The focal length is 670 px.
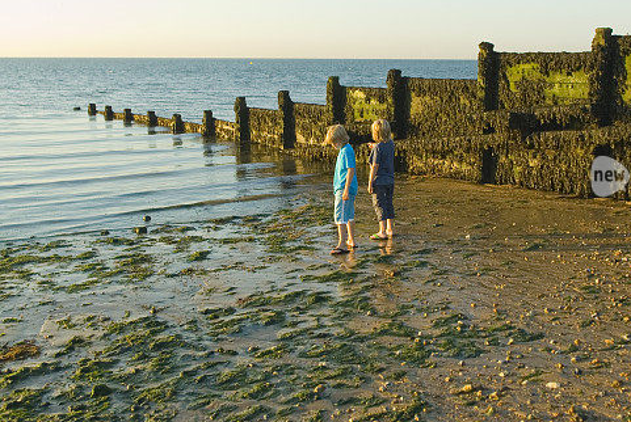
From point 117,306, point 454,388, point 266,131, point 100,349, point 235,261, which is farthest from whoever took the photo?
point 266,131

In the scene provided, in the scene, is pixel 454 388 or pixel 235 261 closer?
pixel 454 388

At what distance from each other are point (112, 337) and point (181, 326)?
2.30 feet

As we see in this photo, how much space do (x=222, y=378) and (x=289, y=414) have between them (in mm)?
951

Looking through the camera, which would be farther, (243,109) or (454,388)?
(243,109)

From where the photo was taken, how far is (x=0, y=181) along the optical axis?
19230 mm

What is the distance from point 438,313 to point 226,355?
88.3 inches

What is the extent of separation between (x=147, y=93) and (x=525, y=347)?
7824 cm

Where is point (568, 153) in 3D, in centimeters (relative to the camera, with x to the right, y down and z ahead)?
(467, -105, 1214)

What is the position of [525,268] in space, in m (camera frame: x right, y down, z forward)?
(2.67, 0.72, 8.48)

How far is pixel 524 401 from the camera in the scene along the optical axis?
5.18 metres

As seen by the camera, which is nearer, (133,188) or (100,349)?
(100,349)

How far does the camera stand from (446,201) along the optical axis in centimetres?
1279

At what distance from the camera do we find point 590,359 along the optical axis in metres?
5.74

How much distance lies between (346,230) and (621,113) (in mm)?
5316

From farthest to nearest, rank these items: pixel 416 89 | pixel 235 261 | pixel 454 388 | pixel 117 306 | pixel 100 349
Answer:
1. pixel 416 89
2. pixel 235 261
3. pixel 117 306
4. pixel 100 349
5. pixel 454 388

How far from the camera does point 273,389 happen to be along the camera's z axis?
5768 millimetres

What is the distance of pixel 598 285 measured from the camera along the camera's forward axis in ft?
24.9

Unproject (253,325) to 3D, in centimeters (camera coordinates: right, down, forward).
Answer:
(-64, 120, 722)

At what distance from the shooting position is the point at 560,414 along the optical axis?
4941mm

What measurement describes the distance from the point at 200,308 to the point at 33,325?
1.81 metres

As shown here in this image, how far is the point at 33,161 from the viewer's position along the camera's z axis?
23.4 metres

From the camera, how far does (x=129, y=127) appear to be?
1413 inches
